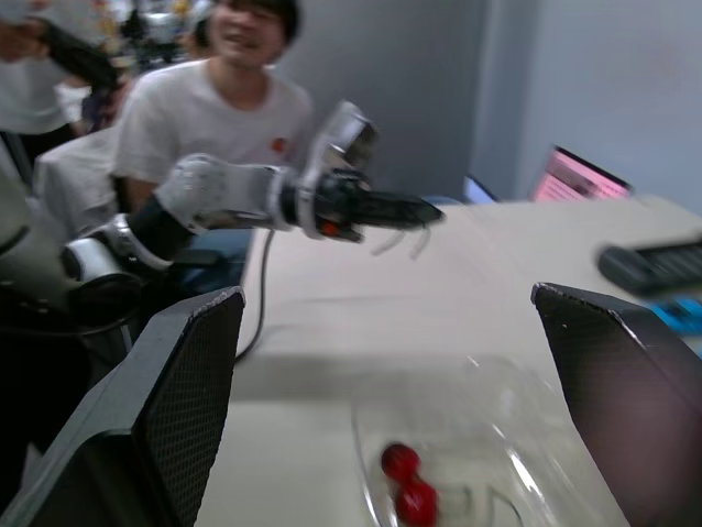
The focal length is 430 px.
- the white T-shirt @ (219, 120)–point (332, 131) distance: 59.7 cm
- measured depth of the white T-shirt @ (219, 120): 89.6 cm
- line length the bowl @ (494, 441) to point (192, 204): 33.9 cm
